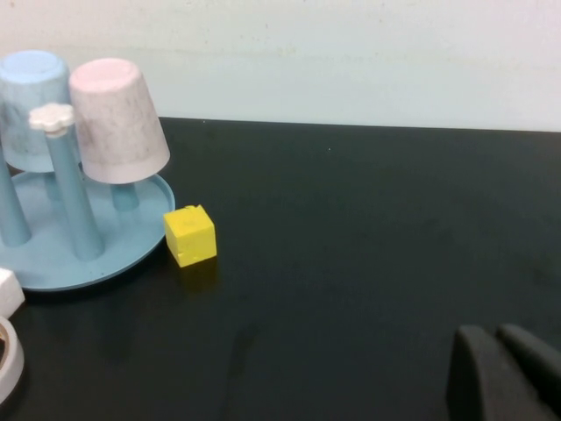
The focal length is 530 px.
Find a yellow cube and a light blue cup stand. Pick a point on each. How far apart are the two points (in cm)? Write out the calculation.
Yellow cube: pixel (190, 235), depth ≈ 38.1 cm
Light blue cup stand: pixel (97, 259), depth ≈ 38.9 cm
Difference across the image ≈ 7.1 cm
Depth difference = 38.9 − 38.1 = 0.8 cm
Total distance = √(difference across the image² + depth difference²) = √(7.1² + 0.8²) = 7.1 cm
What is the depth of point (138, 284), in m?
0.38
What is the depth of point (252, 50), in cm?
51.4
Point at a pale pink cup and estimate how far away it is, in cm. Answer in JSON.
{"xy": [117, 121], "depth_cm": 36.5}
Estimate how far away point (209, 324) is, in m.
0.35
